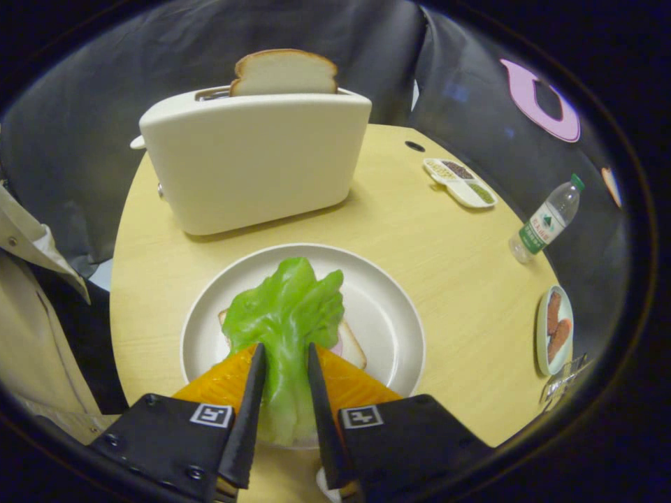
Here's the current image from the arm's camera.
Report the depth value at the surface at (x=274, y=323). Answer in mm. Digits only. 129
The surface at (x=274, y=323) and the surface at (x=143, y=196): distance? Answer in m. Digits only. 0.330
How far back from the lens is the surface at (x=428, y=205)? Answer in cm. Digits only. 35.0
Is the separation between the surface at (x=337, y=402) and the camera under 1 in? no
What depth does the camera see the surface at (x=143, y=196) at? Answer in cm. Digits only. 25.8
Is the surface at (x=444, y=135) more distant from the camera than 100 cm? no
